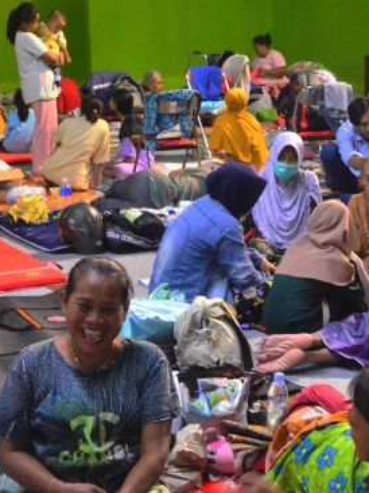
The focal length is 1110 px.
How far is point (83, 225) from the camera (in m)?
7.121
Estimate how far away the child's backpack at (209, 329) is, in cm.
452.3
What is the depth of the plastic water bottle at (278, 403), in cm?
425.8
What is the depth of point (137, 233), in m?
7.137
